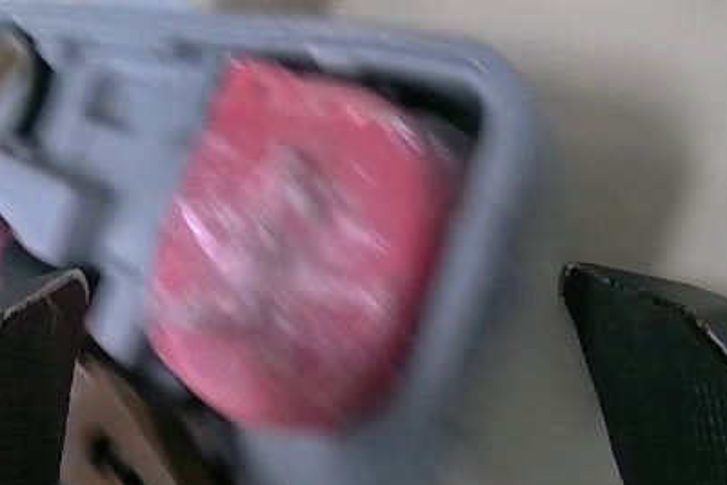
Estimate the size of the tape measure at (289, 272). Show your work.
Actual span ~ 5.5 cm
Edges: (239, 422), (353, 85)
Apparent span = sqrt((353 - 239)**2 + (422 - 85)**2) = 356 px
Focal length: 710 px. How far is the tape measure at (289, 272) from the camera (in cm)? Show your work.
Depth = focal length * actual span / apparent span = 710 * 5.5 / 356 = 11.0 cm
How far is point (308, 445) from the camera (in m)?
0.11
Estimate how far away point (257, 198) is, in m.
0.12
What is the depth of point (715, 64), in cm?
9.1
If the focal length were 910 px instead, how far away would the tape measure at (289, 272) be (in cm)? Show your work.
Depth = focal length * actual span / apparent span = 910 * 5.5 / 356 = 14.1 cm
